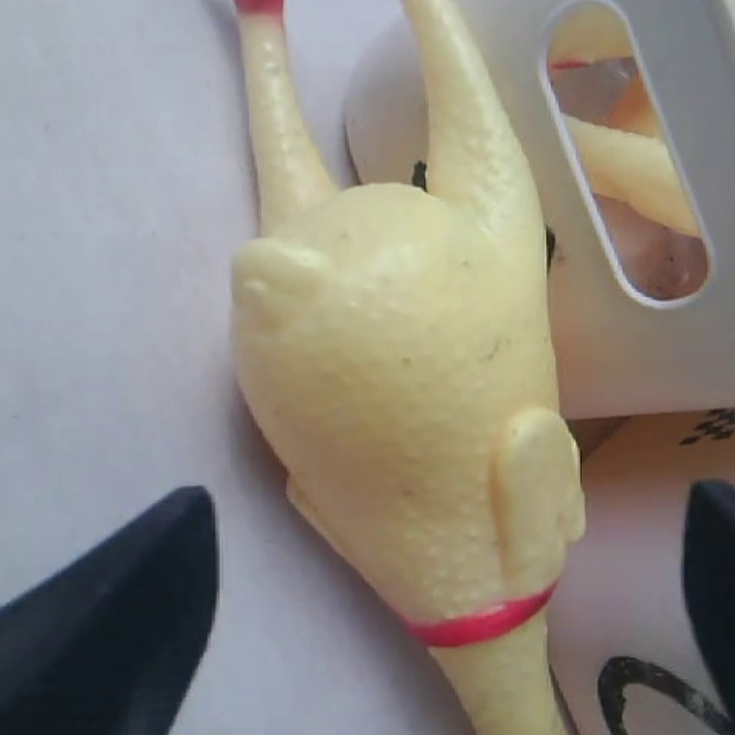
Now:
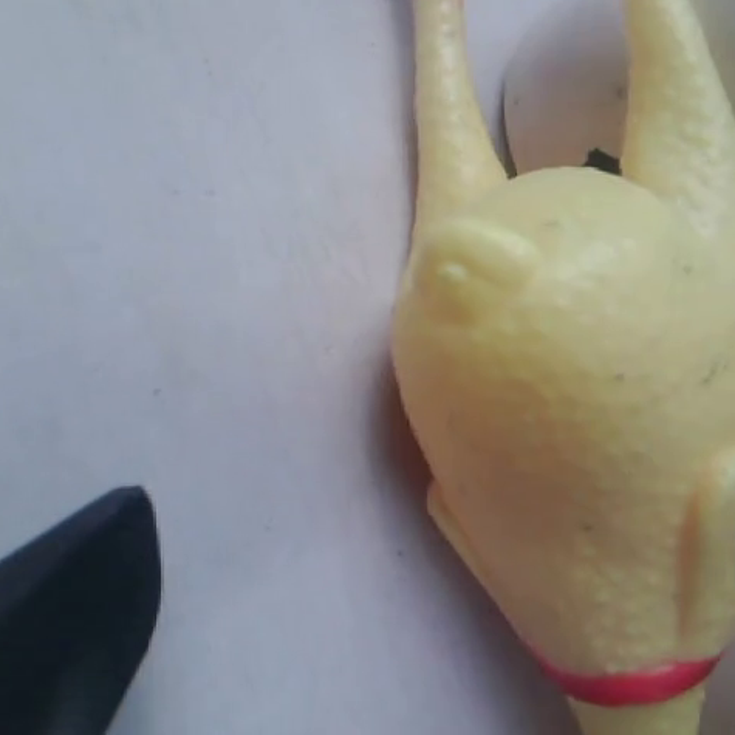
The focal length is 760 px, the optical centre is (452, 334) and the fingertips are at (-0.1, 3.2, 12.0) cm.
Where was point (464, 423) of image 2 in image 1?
[289, 414]
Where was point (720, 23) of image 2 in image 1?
[495, 48]
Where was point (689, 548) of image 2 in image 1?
[497, 500]
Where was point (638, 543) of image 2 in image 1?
[453, 501]
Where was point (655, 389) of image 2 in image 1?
[441, 367]
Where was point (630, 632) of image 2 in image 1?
[462, 579]
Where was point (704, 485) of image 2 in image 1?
[499, 444]
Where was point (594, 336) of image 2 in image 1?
[382, 328]
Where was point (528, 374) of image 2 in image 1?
[331, 366]
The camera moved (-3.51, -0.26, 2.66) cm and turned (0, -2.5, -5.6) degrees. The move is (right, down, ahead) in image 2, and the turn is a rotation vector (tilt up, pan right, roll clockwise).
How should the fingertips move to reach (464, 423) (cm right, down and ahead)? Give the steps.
Same point in image 1: (289, 414)
Lens distortion: small
With the camera's turn undone = (289, 414) rotated by (0, 2.5, 5.6) degrees = (316, 399)
Parallax in x = 316 - 464 = -148 px
Pixels from centre = 316 - 452 = -136 px
Depth = (focal length · move right - pixels from centre · move ahead) / parallax = (760 · (-3.51) - (-136) · 2.66) / (-148) = (-2667.6 - (-361.76)) / (-148) = -2305.84 / (-148) = 15.6 cm
Right of the camera = (x - centre x) · depth / focal length = (464 - 452) · 15.6 / 760 = 0.2 cm
Down from the camera = (y - centre y) · depth / focal length = (423 - 334) · 15.6 / 760 = 1.8 cm
Offset = (right, down, depth) - fingertips = (0.2, 1.8, 15.6) - (-0.1, 3.2, 12.0) = (0.3, -1.4, 3.6) cm
Between the fingers? no
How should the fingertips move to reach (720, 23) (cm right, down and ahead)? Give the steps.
Same point in image 1: (495, 48)
Lens distortion: small
With the camera's turn undone = (495, 48) rotated by (0, 2.5, 5.6) degrees = (556, 54)
Parallax in x = 556 - 720 = -164 px
Pixels from centre = 556 - 452 = 104 px
Depth = (focal length · move right - pixels from centre · move ahead) / parallax = (760 · (-3.51) - 104 · 2.66) / (-164) = (-2667.6 - 276.64) / (-164) = -2944.24 / (-164) = 18.0 cm
Right of the camera = (x - centre x) · depth / focal length = (720 - 452) · 18.0 / 760 = 6.3 cm
Down from the camera = (y - centre y) · depth / focal length = (23 - 334) · 18.0 / 760 = -7.4 cm
Offset = (right, down, depth) - fingertips = (6.3, -7.4, 18.0) - (-0.1, 3.2, 12.0) = (6.4, -10.6, 6.0) cm
Between the fingers? no
